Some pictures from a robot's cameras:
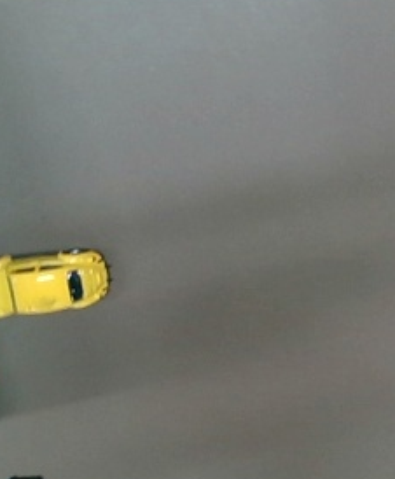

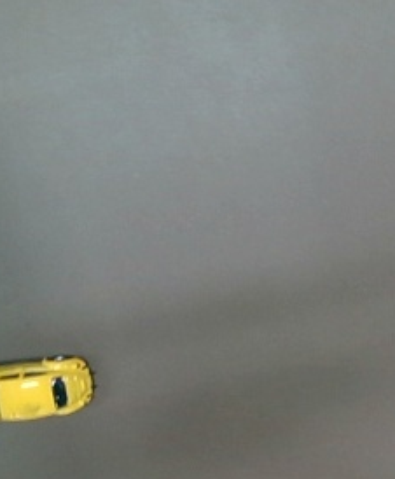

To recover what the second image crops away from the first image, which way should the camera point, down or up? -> down
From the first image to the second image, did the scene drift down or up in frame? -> down
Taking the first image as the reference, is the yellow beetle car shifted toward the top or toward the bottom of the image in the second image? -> toward the bottom
